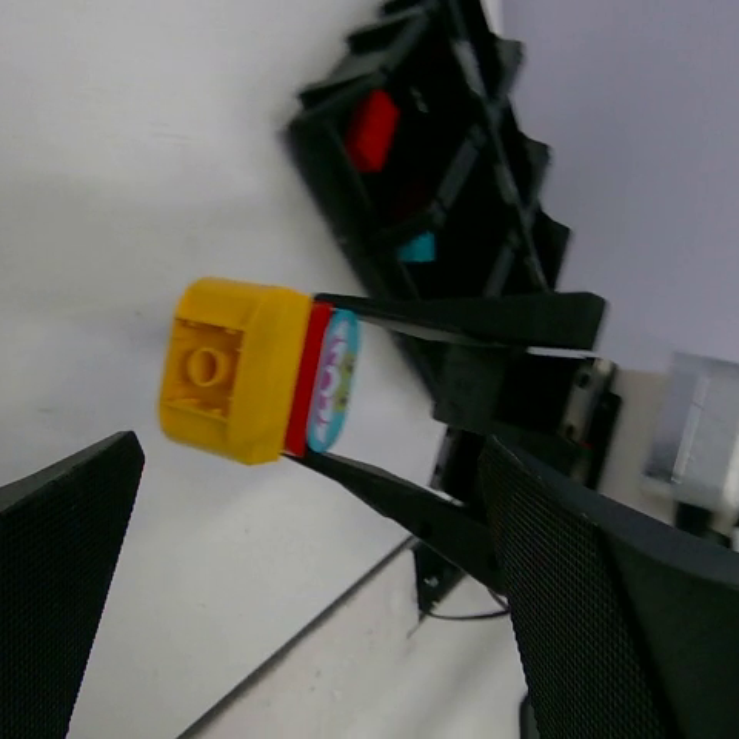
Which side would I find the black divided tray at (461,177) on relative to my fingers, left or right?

right

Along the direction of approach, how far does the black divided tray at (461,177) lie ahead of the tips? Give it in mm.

378

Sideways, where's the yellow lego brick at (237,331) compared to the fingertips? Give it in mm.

25 to the left

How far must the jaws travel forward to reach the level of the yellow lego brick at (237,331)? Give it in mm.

54

